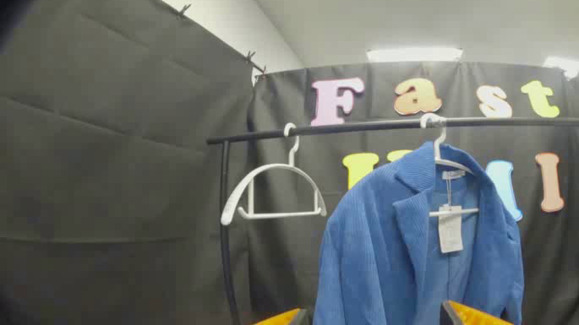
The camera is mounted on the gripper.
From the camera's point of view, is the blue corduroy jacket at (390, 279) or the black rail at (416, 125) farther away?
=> the black rail
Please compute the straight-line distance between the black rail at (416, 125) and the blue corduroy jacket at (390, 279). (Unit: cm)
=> around 32.8 centimetres
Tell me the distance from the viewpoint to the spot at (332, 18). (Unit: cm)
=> around 226.4 centimetres
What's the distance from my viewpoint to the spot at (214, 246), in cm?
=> around 121.4 centimetres
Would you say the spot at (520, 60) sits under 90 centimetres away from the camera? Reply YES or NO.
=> NO
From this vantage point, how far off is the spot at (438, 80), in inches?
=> around 49.4 inches
